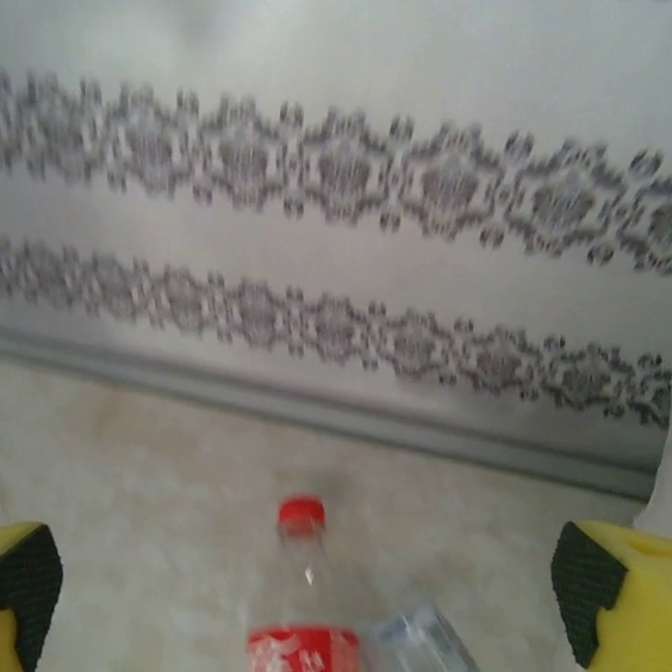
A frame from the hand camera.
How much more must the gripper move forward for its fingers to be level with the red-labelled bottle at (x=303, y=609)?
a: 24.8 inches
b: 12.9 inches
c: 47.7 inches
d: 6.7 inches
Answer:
d: 6.7 inches
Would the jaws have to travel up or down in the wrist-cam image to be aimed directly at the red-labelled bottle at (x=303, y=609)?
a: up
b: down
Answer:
b: down
